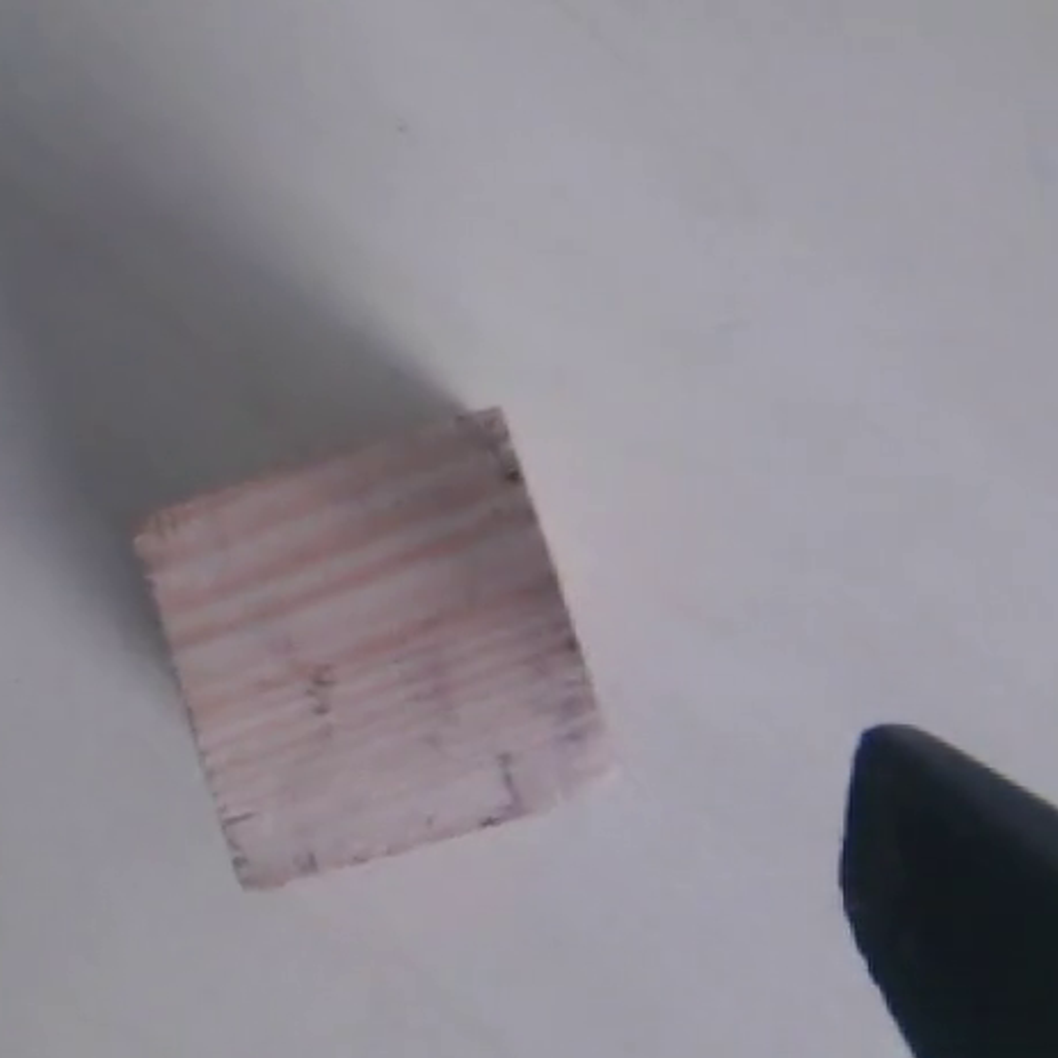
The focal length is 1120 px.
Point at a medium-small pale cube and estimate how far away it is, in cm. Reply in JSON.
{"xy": [375, 652], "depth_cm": 14.0}
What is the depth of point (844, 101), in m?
0.188
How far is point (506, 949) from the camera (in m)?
0.187
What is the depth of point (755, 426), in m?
0.187
